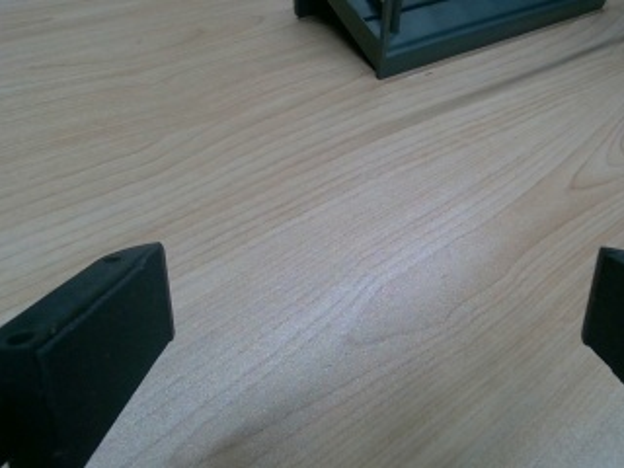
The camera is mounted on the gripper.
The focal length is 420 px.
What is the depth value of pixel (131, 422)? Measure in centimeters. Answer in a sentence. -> The distance from the camera to pixel (131, 422) is 12.1 centimeters.
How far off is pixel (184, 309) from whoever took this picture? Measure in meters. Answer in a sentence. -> Pixel (184, 309) has a depth from the camera of 0.144 meters.
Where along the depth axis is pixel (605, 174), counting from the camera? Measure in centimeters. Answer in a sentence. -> The estimated depth of pixel (605, 174) from the camera is 19.1 centimeters.
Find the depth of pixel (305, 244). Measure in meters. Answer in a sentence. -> The estimated depth of pixel (305, 244) from the camera is 0.162 meters.
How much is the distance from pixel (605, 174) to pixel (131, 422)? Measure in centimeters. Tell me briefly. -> Straight-line distance, pixel (605, 174) to pixel (131, 422): 21.8 centimeters.
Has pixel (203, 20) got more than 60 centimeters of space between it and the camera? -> no
